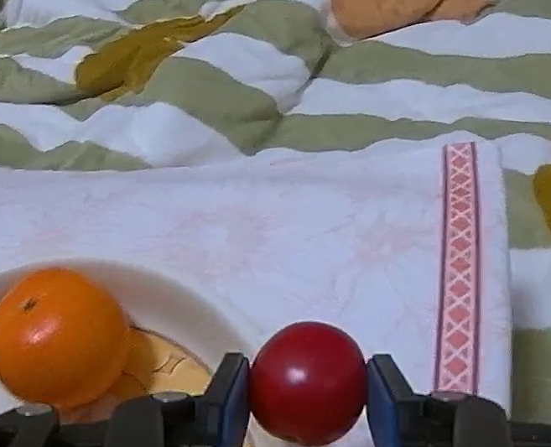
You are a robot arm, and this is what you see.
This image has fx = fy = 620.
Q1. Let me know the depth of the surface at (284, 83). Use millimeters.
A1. ~676 mm

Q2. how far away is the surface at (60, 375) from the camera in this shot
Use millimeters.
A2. ~221 mm

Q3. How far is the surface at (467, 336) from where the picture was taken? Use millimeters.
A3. ~246 mm

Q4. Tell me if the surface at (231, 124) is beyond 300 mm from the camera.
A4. Yes

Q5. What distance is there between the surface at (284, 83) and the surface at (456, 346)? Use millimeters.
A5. ~482 mm

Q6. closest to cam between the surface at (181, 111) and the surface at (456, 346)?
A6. The surface at (456, 346)

